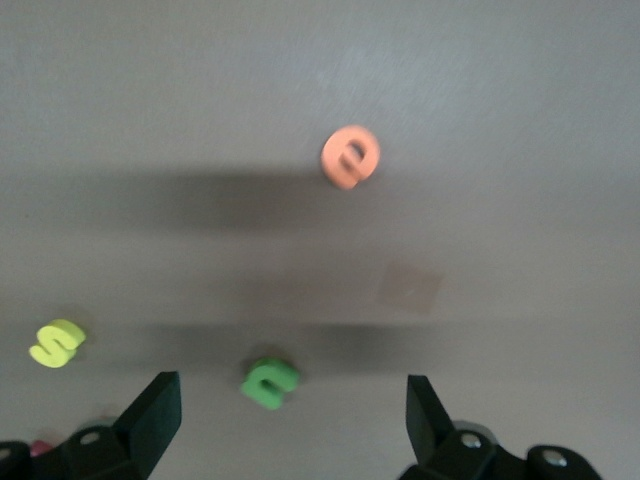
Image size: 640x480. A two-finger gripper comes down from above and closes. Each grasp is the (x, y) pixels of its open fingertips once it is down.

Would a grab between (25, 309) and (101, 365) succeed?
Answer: Yes

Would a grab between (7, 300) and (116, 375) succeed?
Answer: Yes

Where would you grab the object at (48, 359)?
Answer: [[27, 319], [97, 360]]

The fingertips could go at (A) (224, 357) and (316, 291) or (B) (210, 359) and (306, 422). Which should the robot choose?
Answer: B

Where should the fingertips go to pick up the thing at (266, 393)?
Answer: [[234, 356], [304, 400]]

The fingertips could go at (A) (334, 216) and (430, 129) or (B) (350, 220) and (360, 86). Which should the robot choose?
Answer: B

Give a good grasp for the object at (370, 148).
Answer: [[326, 202], [371, 107]]

